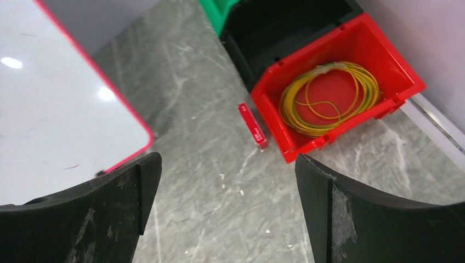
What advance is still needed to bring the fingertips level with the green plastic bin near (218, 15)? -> 32.5cm
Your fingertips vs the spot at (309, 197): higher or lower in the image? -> higher
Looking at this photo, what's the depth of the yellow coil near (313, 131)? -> 34.7cm
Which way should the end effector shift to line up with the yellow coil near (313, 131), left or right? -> right
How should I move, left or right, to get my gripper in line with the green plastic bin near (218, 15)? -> left
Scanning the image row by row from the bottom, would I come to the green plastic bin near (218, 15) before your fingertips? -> no
